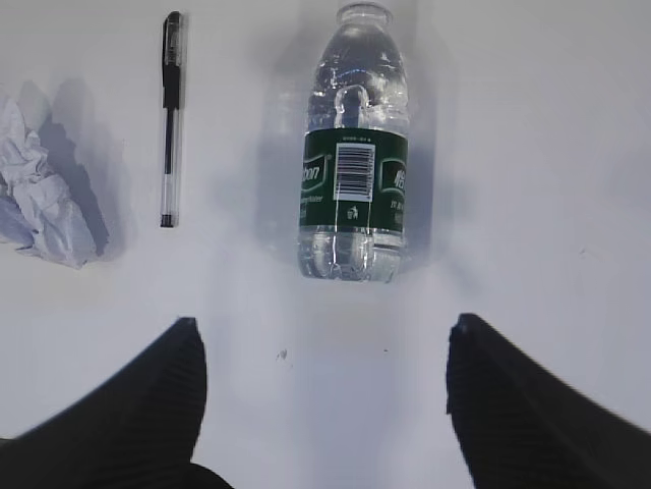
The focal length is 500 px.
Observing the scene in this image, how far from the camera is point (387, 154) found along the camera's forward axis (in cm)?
27.0

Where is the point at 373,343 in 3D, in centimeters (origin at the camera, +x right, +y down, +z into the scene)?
(2.9, 7.4, 31.2)

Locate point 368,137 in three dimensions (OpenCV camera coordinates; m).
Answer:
(0.022, -0.047, 0.267)

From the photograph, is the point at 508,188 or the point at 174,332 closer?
the point at 174,332

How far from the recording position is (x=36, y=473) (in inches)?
2.43

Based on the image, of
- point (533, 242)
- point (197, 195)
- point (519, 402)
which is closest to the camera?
point (519, 402)

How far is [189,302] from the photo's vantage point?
337 millimetres

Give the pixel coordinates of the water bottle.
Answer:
(354, 153)

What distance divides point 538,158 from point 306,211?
14.6 cm

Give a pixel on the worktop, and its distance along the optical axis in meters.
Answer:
(549, 183), 0.301 meters

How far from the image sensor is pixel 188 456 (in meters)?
0.108

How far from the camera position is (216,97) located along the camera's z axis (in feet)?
1.138

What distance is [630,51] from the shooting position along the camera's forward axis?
0.300 metres

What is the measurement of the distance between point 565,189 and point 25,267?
0.367 m

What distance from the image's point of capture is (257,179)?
336mm

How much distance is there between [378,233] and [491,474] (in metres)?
0.177

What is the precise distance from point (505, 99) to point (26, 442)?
0.304 metres

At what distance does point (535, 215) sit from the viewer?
0.301 m

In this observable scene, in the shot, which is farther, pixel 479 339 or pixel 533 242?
pixel 533 242
